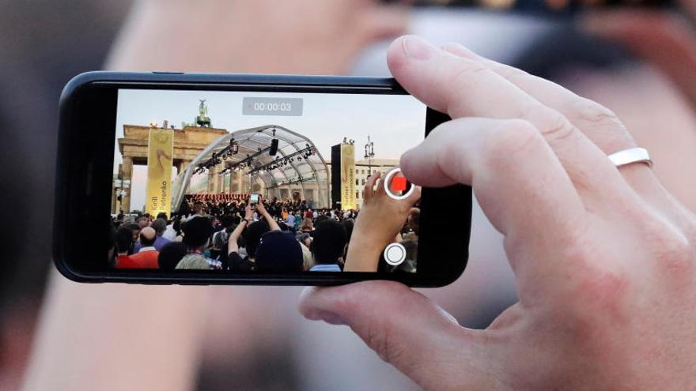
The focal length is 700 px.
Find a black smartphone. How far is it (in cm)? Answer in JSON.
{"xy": [234, 157], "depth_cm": 25.8}
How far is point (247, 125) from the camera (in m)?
0.26
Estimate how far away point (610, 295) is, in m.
0.19
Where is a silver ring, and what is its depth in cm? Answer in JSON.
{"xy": [630, 156], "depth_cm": 21.3}
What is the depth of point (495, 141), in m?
0.19
